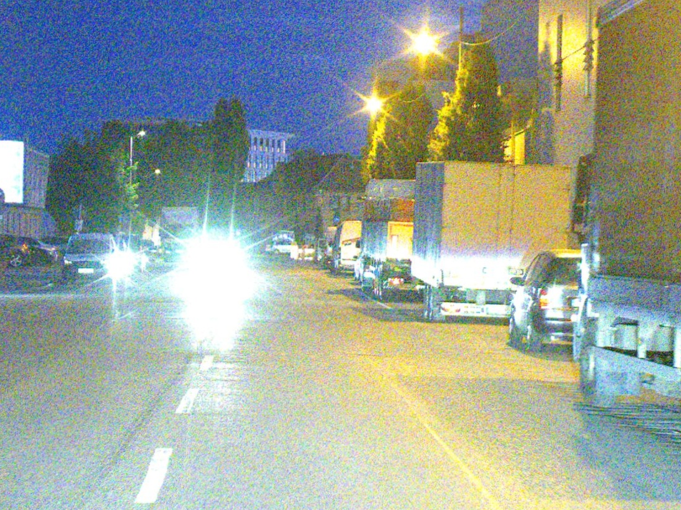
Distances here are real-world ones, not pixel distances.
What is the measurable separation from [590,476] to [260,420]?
4354 mm

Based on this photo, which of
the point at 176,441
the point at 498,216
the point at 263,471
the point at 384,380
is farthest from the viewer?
the point at 498,216

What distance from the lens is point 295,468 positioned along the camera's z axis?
47.3 feet

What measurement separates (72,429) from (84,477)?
347cm

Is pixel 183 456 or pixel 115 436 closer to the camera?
pixel 183 456

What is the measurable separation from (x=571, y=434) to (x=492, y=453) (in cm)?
216

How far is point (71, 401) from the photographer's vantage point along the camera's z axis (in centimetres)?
2004

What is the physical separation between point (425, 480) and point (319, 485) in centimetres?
83

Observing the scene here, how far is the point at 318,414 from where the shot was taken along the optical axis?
1898 centimetres

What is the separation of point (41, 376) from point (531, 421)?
7.09 meters

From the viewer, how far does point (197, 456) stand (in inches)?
590

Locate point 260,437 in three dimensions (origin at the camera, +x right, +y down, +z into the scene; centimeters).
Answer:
(-62, 141, 1663)

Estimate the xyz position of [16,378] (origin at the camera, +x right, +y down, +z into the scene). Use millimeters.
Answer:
(-3655, 1385, 24087)

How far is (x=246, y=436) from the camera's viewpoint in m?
16.6

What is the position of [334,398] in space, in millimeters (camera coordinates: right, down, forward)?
(-61, 1416, 21170)

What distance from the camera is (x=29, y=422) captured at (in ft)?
57.9

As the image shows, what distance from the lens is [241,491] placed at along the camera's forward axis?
13076 mm

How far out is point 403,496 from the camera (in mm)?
12867

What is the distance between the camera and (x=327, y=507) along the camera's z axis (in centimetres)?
1235

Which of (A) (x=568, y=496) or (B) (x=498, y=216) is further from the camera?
(B) (x=498, y=216)

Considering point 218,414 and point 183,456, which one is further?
point 218,414

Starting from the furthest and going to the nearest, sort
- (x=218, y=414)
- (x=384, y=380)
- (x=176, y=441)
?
1. (x=384, y=380)
2. (x=218, y=414)
3. (x=176, y=441)

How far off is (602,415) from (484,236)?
22633 mm
